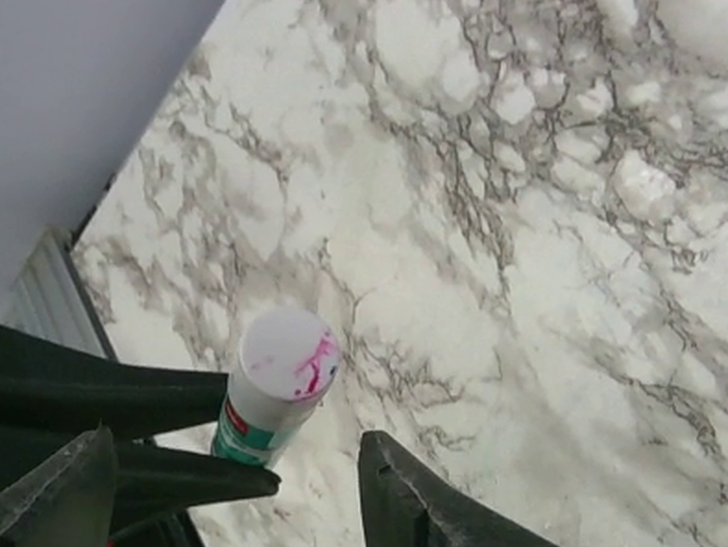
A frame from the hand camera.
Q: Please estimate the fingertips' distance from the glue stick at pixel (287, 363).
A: 2.3 cm.
